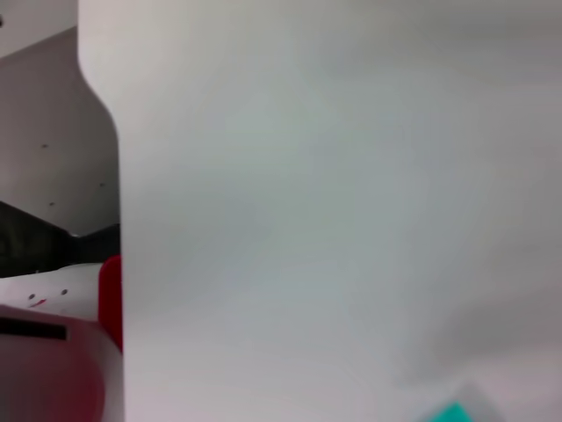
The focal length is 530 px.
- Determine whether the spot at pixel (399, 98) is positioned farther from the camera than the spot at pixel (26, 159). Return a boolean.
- False
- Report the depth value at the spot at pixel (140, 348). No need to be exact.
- 263 mm.
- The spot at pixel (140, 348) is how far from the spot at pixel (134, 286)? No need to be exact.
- 31 mm.
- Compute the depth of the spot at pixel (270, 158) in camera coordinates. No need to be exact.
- 276 mm.
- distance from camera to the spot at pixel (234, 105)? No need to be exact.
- 290 mm.
